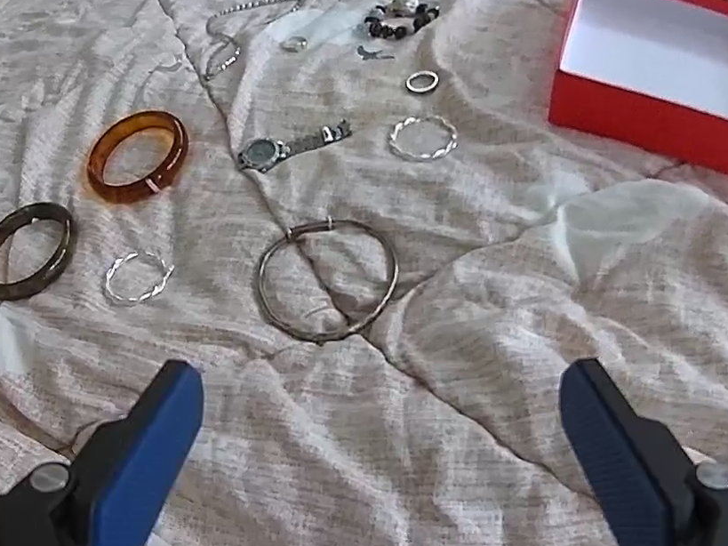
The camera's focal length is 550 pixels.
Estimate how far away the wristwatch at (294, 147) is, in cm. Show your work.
Actual size ≈ 6.9 cm
Edges: (238, 160), (349, 136)
Apparent size = √((349 - 238)² + (160 - 136)²) = 114 px
Depth = focal length · actual size / apparent size = 550 · 6.9 / 114 = 33.3 cm
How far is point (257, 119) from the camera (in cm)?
34.7
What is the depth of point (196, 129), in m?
0.35
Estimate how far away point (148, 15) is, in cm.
47.1
